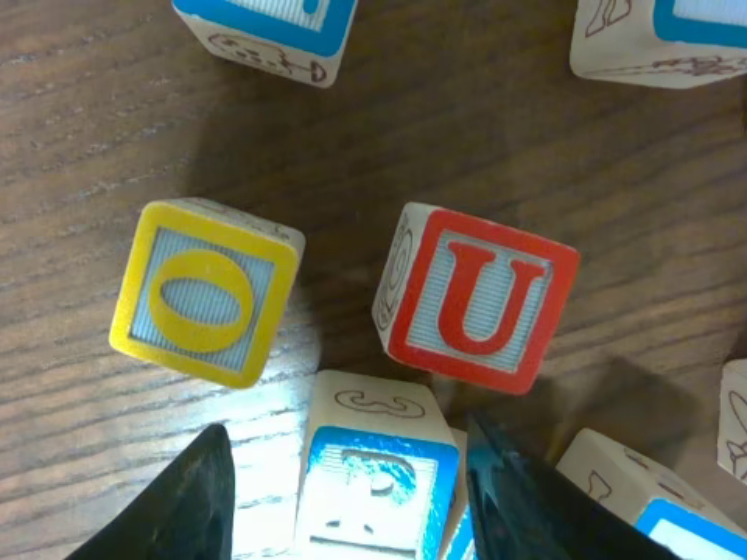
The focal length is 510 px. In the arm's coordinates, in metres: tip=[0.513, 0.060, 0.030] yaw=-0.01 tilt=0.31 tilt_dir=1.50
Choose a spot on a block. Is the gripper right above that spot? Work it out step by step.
Block: at (217, 257)
Where the gripper would land: (333, 452)
Error right in the picture ≈ -0.021 m
Error up in the picture ≈ 0.039 m
Picture right, in the arm's axes = (cos(yaw), sin(yaw)) = (cos(-0.01), sin(-0.01)) = (1.000, -0.010)
Picture up, in the arm's axes = (-sin(yaw), cos(yaw)) = (0.010, 1.000)
Move = error right · picture right + error up · picture up = -0.021 · (1.000, -0.010) + 0.039 · (0.010, 1.000) = (-0.021, 0.039) m
Goal = tip + move = (0.513, 0.060) + (-0.021, 0.039) = (0.492, 0.099) m
Distance to move = √((-0.021)² + 0.039²) = 0.044 m
Lined up (within 0.02 m)? 0.044 ≥ 0.02, so no
